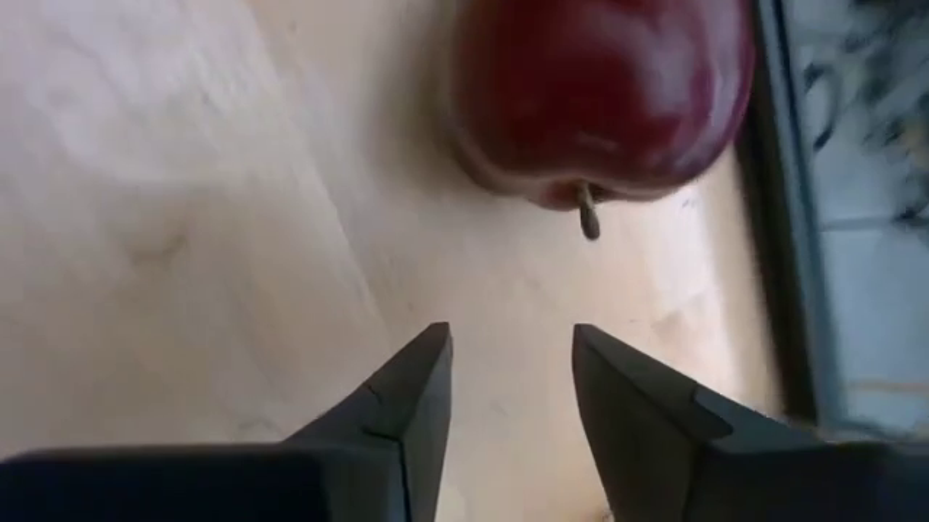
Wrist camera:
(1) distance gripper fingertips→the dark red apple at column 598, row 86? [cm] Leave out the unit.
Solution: 5.8
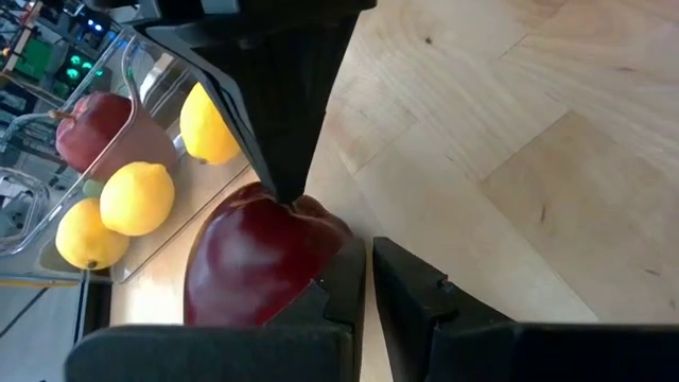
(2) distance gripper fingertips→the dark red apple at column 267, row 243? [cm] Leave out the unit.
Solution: 4.4
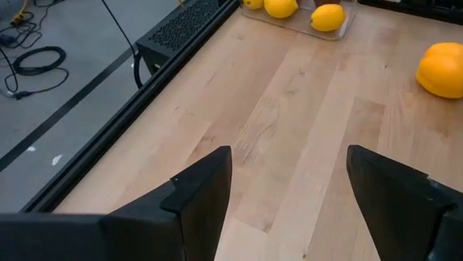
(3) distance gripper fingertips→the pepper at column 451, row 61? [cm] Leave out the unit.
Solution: 39.9
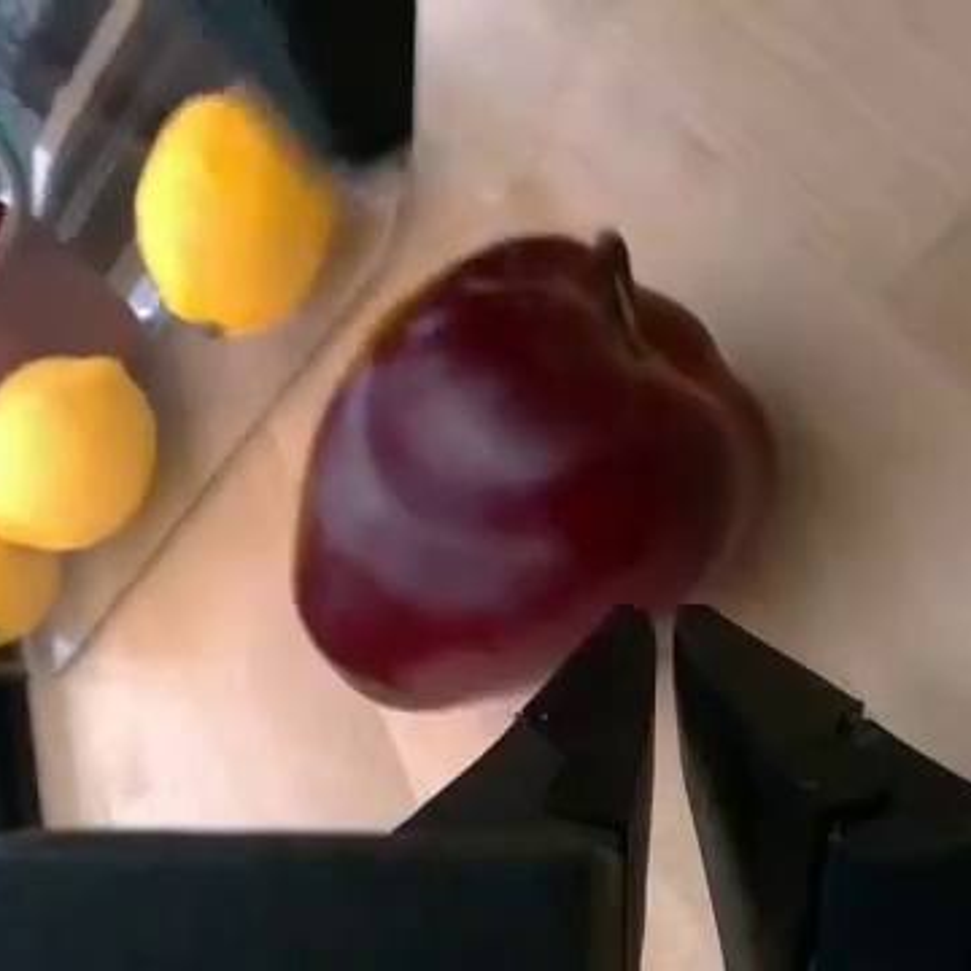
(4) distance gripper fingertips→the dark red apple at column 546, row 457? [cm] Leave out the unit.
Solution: 3.0
